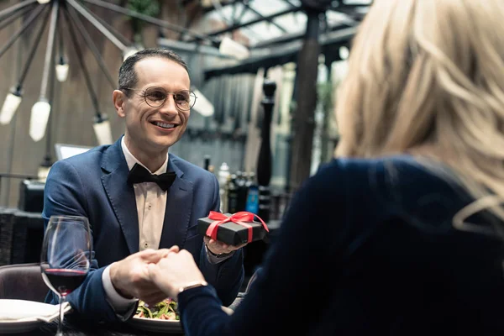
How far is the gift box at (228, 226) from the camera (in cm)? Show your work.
Edge pixels: (197, 227), (268, 228)
Real size ≈ 16.0 cm
Size in the image = √((268 - 197)² + (228 - 227)²) = 71 px
Focal length ≈ 550 px
Distance = focal length · real size / size in the image = 550 · 16.0 / 71 = 123.9 cm
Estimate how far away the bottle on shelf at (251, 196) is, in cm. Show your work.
Edge pixels: (254, 173), (250, 212)
Real size ≈ 27.2 cm
Size in the image = √((254 - 250)² + (212 - 173)²) = 39 px
Distance = focal length · real size / size in the image = 550 · 27.2 / 39 = 383.6 cm
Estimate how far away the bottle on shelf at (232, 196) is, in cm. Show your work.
Edge pixels: (232, 174), (232, 213)
Real size ≈ 28.2 cm
Size in the image = 213 - 174 = 39 px
Distance = focal length · real size / size in the image = 550 · 28.2 / 39 = 397.7 cm
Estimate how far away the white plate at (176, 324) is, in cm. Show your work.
Edge pixels: (128, 323), (233, 311)
Real size ≈ 23.3 cm
Size in the image = √((233 - 128)² + (323 - 311)²) = 106 px
Distance = focal length · real size / size in the image = 550 · 23.3 / 106 = 120.9 cm
